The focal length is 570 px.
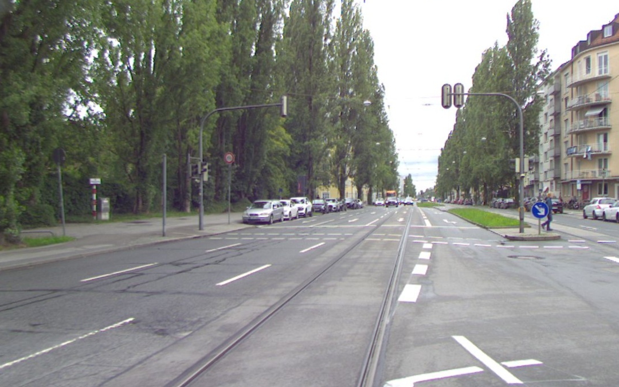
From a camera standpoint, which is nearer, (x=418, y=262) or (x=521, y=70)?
(x=418, y=262)

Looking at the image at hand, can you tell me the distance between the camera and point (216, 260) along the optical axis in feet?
43.9

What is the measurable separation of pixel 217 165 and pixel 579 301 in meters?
43.0

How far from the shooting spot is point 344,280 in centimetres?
974

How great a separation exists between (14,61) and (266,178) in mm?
49215

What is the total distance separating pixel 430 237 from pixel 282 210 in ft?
60.1

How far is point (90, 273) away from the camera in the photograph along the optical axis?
37.7 feet

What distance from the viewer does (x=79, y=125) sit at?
30815mm

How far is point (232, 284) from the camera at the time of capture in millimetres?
9606

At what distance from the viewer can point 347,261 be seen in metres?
12.7

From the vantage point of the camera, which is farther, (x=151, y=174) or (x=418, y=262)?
(x=151, y=174)

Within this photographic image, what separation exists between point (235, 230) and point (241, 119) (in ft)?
97.2

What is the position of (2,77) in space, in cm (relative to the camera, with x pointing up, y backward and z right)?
(307, -1555, -849)

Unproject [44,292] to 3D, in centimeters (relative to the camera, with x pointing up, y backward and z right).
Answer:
(-158, -930, -438)

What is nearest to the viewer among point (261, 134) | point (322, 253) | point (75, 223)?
point (322, 253)

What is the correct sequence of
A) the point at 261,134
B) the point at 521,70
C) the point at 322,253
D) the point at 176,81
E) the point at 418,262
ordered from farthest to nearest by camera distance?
the point at 521,70 → the point at 261,134 → the point at 176,81 → the point at 322,253 → the point at 418,262

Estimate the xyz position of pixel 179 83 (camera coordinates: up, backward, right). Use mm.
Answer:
(6935, -37190, -8560)

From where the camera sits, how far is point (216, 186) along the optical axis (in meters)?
49.6

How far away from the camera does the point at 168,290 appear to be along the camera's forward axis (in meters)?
9.09

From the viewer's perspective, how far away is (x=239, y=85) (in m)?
48.1

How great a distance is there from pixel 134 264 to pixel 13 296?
430cm

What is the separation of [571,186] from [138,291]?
2872 inches

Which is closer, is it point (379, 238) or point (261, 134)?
point (379, 238)
